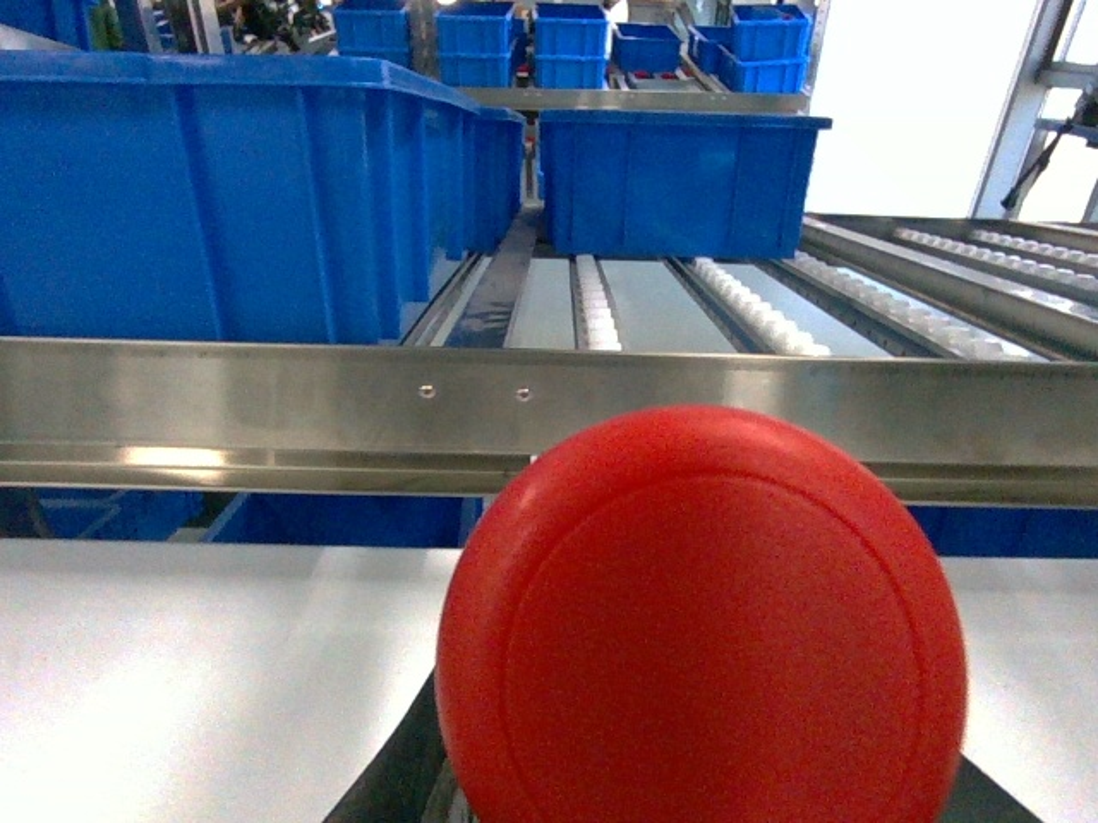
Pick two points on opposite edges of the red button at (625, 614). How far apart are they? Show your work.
True size ~ 4.7 cm
Edges: (441, 614), (956, 614)
Apparent size = 956 - 441 = 515 px
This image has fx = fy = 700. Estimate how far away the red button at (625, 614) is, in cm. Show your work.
Depth = focal length * true size / apparent size = 700 * 4.7 / 515 = 6.4 cm
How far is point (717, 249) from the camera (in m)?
0.896
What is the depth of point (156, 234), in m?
0.380
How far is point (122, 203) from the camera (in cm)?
37.2
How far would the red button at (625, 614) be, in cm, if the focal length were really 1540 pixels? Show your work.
Depth = focal length * true size / apparent size = 1540 * 4.7 / 515 = 14.1 cm
